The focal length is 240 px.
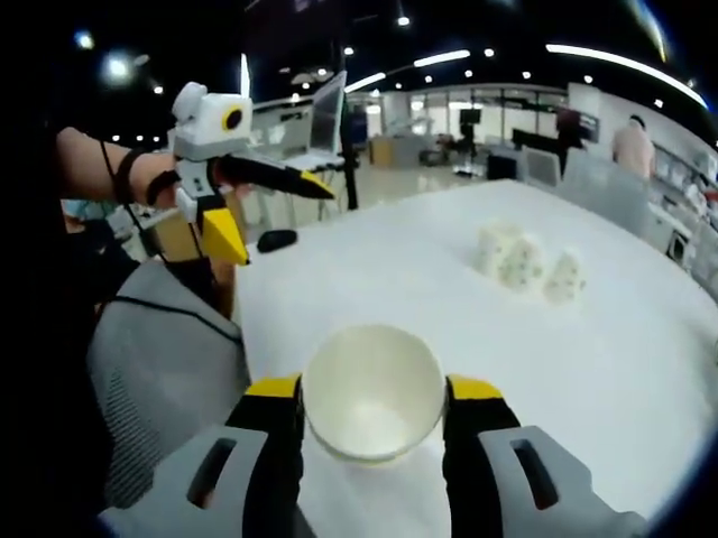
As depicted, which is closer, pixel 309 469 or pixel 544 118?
pixel 309 469

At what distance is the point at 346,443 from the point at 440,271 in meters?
0.34

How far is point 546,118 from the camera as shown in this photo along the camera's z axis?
338.9cm

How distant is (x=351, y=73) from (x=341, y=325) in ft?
20.27

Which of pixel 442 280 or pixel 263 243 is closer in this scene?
pixel 442 280

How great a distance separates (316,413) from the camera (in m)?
0.08

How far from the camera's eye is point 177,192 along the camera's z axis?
153 millimetres

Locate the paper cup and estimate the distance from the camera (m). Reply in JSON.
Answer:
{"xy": [371, 392], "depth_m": 0.095}

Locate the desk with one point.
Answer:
(628, 370)

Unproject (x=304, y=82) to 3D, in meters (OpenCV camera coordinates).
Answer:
(-1.591, -4.565, 4.180)

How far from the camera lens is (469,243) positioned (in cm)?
45.6

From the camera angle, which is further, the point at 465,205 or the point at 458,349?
the point at 465,205

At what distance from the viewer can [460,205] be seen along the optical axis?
652 millimetres

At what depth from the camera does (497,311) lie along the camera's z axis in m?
0.29

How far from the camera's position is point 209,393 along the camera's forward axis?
0.17m

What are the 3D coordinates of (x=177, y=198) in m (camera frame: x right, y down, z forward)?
(-0.174, -0.066, 0.154)

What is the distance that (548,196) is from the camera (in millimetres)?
780

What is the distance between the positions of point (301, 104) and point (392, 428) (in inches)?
270.40

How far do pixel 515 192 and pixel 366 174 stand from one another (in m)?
4.47
